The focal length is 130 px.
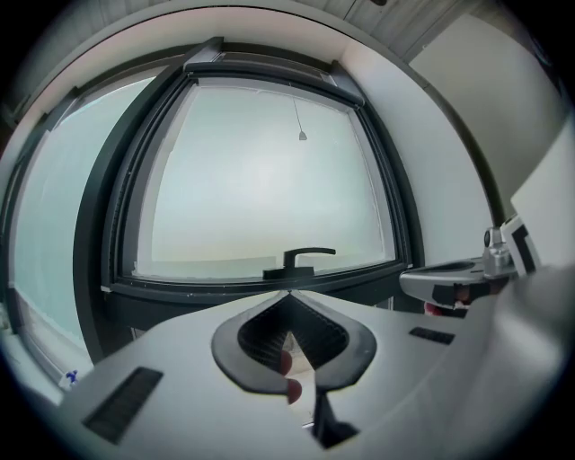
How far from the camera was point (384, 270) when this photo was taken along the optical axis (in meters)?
0.330

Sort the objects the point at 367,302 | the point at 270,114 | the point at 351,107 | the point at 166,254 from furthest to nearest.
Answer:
the point at 351,107
the point at 270,114
the point at 367,302
the point at 166,254

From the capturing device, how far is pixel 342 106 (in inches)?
20.69

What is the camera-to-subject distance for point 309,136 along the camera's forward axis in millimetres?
450

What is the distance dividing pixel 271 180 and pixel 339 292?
1.102ft

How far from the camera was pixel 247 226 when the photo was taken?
0.322 metres

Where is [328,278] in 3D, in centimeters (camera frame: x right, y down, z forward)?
(9.1, 11.5, 28.9)

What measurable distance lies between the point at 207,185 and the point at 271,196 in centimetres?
17.3

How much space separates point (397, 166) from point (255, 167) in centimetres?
51.7

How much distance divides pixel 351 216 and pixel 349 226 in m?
0.037

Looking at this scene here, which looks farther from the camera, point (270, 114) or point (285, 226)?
point (270, 114)

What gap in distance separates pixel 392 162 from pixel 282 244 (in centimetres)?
52.6

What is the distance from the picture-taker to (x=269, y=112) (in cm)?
42.4

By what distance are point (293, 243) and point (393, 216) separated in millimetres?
368

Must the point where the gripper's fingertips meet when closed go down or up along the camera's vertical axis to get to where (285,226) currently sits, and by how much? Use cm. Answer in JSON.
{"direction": "up", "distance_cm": 5.6}

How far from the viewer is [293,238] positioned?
13.72 inches

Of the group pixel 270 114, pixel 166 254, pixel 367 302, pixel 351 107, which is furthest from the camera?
pixel 351 107

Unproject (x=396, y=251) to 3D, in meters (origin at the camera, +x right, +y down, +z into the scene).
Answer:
(0.371, 0.079, 0.390)

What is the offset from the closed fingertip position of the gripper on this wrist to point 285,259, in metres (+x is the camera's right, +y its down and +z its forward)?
(-0.015, 0.017, 0.192)

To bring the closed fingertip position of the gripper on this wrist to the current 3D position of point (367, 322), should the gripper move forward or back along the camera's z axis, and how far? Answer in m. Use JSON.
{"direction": "back", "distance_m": 0.054}

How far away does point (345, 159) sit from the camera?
1.564 feet

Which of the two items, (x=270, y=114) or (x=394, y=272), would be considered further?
(x=270, y=114)

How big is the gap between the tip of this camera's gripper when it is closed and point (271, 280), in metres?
0.175

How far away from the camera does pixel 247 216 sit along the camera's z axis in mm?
327

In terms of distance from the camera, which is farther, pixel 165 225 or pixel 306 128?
pixel 306 128

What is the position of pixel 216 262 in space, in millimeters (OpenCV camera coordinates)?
(-164, 79, 284)

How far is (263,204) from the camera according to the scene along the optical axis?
34.5 cm
